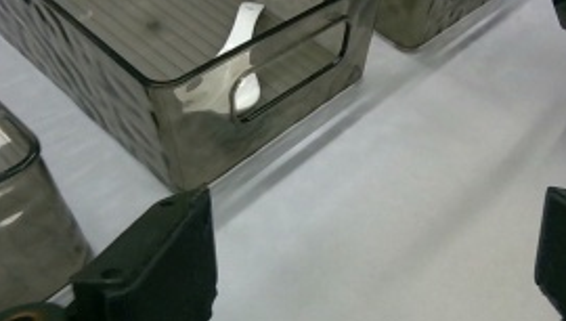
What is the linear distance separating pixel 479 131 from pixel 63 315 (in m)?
0.266

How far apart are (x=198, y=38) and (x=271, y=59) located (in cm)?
12.1

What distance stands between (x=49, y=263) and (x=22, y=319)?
138 millimetres

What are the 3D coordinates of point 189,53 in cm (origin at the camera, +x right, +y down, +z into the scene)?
(-5.9, -6.9, 31.0)

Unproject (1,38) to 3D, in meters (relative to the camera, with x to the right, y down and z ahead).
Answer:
(-0.173, -0.075, 0.311)

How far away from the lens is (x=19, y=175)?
0.508 ft

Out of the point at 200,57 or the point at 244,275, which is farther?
the point at 200,57

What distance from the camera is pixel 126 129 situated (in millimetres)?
234

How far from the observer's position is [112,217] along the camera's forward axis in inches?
9.11

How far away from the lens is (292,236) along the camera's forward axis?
22.7cm

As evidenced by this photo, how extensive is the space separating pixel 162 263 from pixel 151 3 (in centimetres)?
30.4

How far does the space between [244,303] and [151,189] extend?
78mm

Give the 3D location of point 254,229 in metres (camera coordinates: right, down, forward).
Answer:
(-0.013, 0.035, 0.229)

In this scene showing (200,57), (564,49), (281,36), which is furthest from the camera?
(564,49)

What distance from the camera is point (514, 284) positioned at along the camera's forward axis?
0.212 meters

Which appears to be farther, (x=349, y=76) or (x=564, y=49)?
(x=564, y=49)

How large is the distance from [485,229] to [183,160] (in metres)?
0.159

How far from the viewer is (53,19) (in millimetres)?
222

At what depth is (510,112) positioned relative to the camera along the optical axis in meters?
0.292

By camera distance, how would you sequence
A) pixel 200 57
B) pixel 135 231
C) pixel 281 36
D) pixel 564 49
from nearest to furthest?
pixel 135 231 → pixel 281 36 → pixel 200 57 → pixel 564 49

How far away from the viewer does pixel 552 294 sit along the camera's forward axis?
8.8 cm

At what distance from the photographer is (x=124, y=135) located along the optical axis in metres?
0.243

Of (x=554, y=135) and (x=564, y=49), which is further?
(x=564, y=49)
